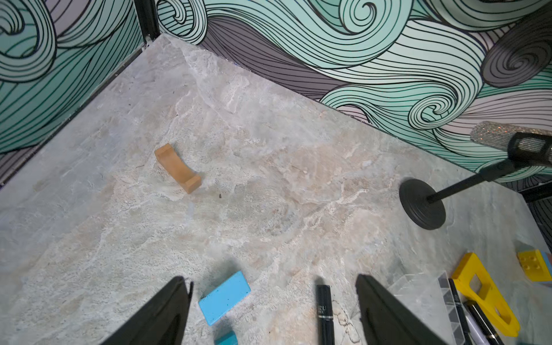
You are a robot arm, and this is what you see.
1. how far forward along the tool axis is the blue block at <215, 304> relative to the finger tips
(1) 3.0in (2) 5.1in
(1)
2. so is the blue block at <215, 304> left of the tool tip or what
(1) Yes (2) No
(1)
